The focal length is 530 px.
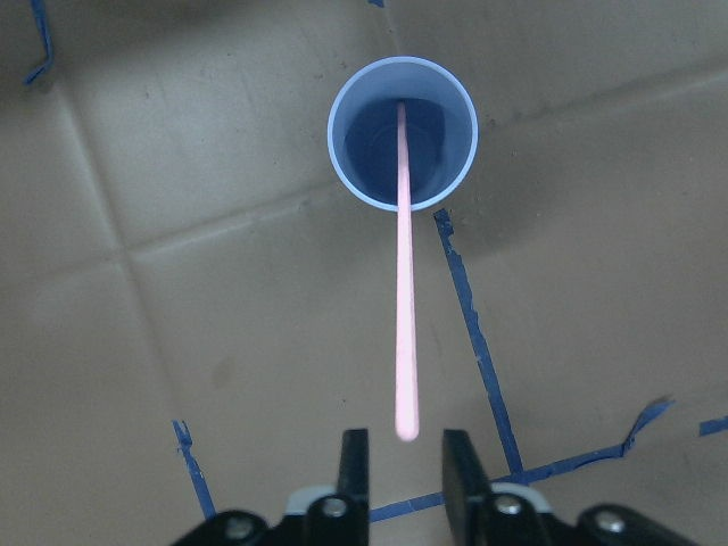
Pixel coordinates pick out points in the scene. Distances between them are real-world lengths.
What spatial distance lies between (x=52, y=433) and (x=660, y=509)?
470mm

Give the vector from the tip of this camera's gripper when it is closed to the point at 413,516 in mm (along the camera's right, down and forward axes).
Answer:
(22, 129, 242)

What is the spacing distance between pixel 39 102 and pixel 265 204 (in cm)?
18.8

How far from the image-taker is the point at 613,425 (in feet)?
1.262

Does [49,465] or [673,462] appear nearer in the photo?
[673,462]

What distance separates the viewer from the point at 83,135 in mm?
393

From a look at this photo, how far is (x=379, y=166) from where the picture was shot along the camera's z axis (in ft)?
1.231

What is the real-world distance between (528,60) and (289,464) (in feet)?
1.130

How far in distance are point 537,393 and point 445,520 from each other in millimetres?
121

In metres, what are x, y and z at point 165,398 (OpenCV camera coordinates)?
(-0.159, 0.100, 0.407)

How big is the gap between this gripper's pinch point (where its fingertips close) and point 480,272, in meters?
0.240

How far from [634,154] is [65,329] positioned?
44.2 centimetres

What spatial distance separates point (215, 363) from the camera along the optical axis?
40.2 centimetres

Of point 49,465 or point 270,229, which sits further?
point 49,465

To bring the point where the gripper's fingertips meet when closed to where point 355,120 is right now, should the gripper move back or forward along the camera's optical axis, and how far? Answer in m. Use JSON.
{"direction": "forward", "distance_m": 0.162}

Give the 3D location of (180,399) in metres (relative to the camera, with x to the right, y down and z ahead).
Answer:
(-0.147, 0.101, 0.406)

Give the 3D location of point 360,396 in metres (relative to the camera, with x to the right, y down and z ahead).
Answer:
(-0.008, 0.096, 0.396)

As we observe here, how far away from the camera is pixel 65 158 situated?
396 millimetres

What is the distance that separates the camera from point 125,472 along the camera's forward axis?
414mm

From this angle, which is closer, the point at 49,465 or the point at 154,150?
the point at 154,150

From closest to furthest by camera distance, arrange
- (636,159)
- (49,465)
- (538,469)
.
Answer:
(636,159) → (538,469) → (49,465)

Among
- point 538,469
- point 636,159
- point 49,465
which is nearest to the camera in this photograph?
point 636,159

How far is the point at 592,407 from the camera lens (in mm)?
385

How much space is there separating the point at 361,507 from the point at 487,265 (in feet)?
0.933

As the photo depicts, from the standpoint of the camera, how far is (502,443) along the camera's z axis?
1.285ft

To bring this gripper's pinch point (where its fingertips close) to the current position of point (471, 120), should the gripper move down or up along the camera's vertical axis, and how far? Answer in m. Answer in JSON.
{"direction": "up", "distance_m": 0.137}

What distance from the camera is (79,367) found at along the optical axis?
0.409 meters
